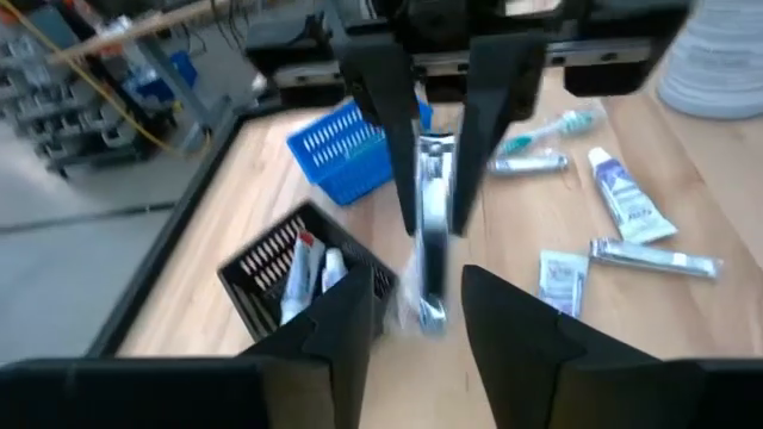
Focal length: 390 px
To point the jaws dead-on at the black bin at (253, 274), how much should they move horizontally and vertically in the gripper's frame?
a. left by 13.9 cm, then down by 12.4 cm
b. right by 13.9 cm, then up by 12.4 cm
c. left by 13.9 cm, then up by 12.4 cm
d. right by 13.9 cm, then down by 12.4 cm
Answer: a
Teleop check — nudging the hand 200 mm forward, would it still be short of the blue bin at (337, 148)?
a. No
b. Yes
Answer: b
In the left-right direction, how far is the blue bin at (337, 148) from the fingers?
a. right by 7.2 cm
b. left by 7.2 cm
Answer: b
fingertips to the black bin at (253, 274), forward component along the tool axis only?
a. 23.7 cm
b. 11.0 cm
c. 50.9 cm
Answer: a
